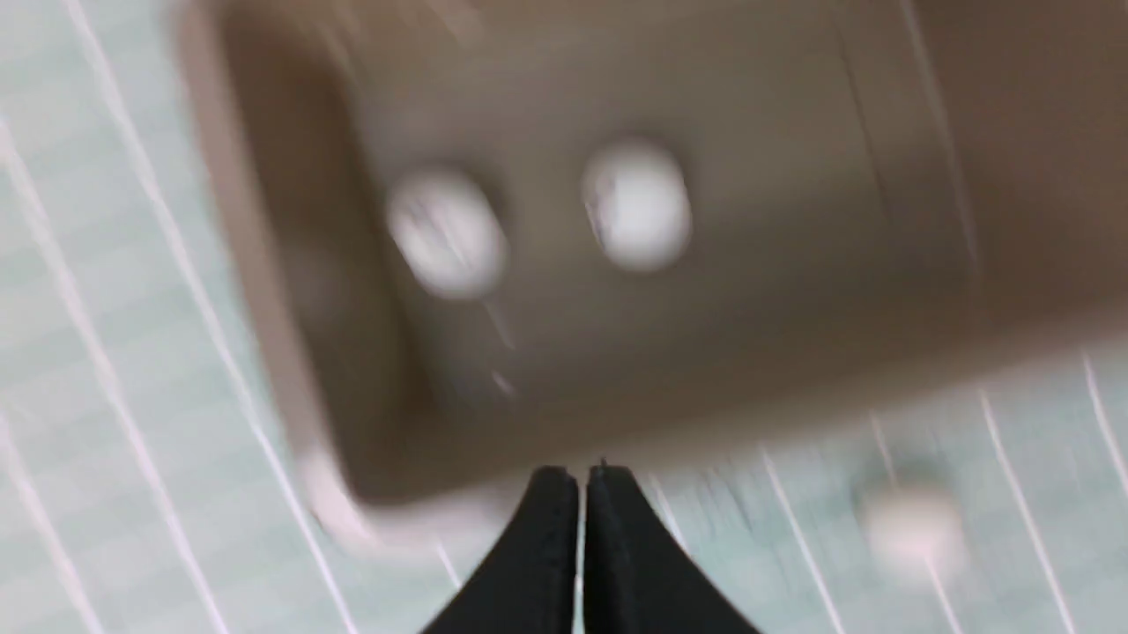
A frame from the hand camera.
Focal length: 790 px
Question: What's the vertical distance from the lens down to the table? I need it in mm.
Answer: 337

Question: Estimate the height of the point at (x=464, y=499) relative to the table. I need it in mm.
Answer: 89

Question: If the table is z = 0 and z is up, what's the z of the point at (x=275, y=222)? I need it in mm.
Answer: 83

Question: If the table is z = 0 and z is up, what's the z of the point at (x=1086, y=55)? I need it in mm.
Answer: 75

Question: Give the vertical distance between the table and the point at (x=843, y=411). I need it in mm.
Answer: 93

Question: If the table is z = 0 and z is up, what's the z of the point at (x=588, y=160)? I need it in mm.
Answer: 0

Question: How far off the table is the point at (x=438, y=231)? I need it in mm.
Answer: 41

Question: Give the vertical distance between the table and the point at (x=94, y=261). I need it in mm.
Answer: 0

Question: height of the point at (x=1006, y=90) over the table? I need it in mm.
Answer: 39

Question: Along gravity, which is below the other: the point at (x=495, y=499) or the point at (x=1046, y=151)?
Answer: point at (x=1046, y=151)

